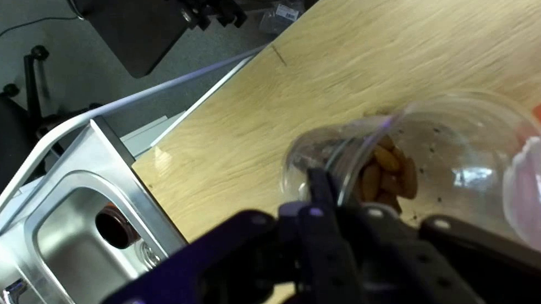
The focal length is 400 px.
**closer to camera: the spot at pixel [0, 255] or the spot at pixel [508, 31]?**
the spot at pixel [508, 31]

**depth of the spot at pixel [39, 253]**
around 86.3 centimetres

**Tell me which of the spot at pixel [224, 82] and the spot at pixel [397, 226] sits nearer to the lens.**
the spot at pixel [397, 226]

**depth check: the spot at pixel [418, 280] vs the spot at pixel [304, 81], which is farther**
the spot at pixel [304, 81]

